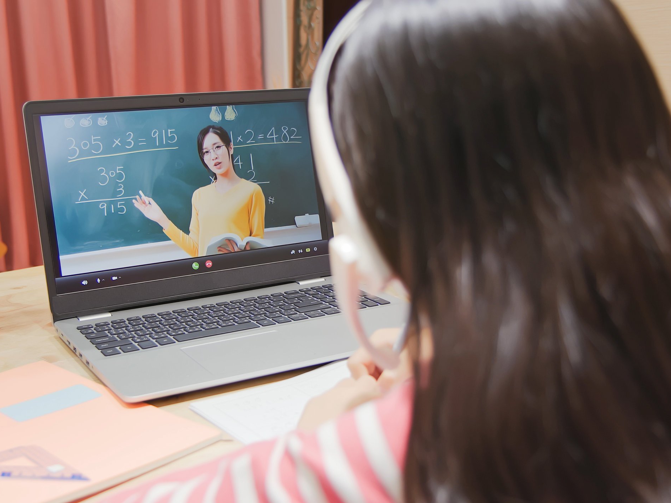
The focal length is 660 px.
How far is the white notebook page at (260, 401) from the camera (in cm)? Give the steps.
Edge pixels: (190, 409), (347, 364)
True size ~ 17.3 cm
Size in pixels = sqrt((347 - 190)**2 + (409 - 364)**2) = 163 px
Depth = focal length * true size / size in pixels = 660 * 17.3 / 163 = 70.0 cm
